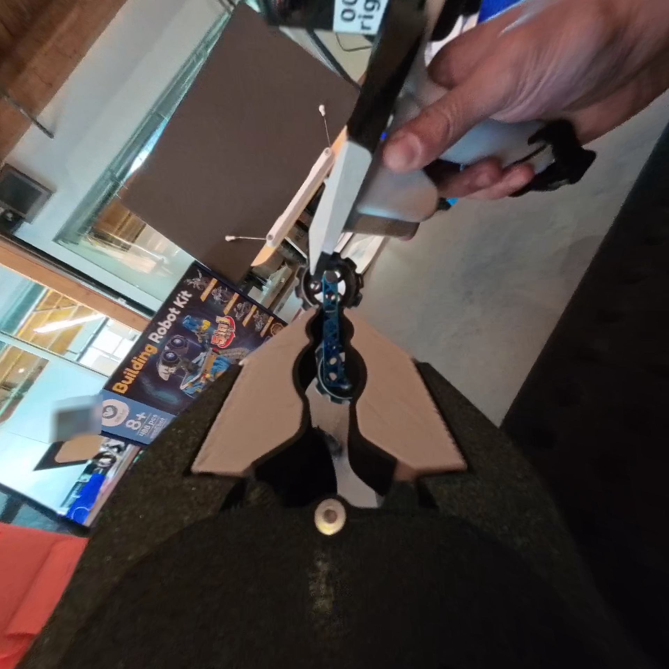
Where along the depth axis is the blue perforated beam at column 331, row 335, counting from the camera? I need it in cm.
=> 13.2 cm
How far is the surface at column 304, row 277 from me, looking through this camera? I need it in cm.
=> 15.4 cm
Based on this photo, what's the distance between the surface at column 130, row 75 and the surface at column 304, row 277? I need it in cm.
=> 454.3 cm
